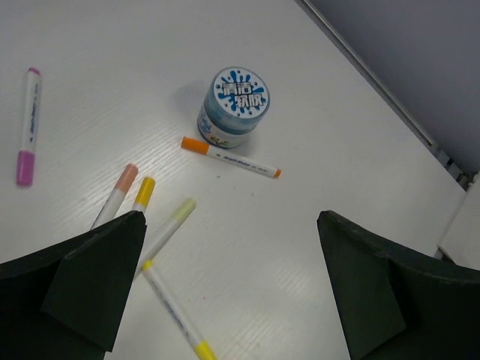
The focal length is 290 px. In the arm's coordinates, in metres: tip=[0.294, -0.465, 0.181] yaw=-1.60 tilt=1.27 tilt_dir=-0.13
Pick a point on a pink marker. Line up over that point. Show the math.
Pink marker: at (25, 161)
Spot straight below the gripper: (186, 255)
Offset right in the image ≈ -0.156 m
Offset up in the image ≈ 0.079 m
Image right, in the arm's axes = (cos(yaw), sin(yaw)) = (cos(-1.60), sin(-1.60)) = (-0.029, -1.000)
Image up, in the arm's axes = (-sin(yaw), cos(yaw)) = (1.000, -0.029)
Move = offset right × image right + offset up × image up = -0.156 × (-0.029, -1.000) + 0.079 × (1.000, -0.029) = (0.084, 0.154) m
New position = tip + move = (0.294, -0.465) + (0.084, 0.154) = (0.378, -0.311) m
Distance to move = √(0.084² + 0.154²) = 0.175 m
Already lined up (within 0.02 m)? 0.175 ≥ 0.02, so no
